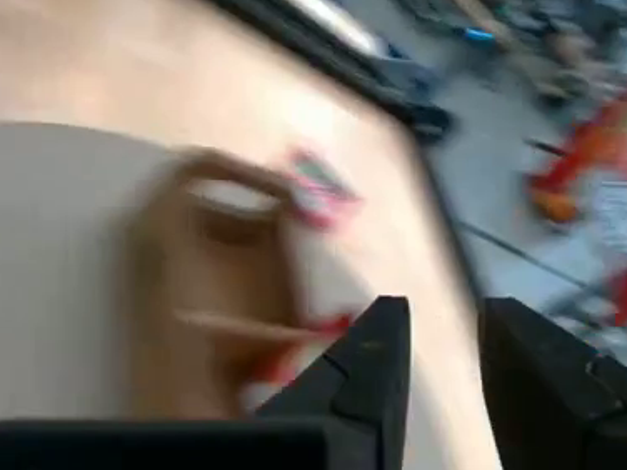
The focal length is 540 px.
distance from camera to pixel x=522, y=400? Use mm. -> 76 millimeters
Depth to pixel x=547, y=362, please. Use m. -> 0.070 meters
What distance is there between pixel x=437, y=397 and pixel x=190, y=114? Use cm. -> 26.4 centimeters
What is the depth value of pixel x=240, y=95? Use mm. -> 426 millimeters
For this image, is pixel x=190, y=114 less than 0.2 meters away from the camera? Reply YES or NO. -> NO
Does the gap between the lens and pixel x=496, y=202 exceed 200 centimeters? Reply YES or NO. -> YES
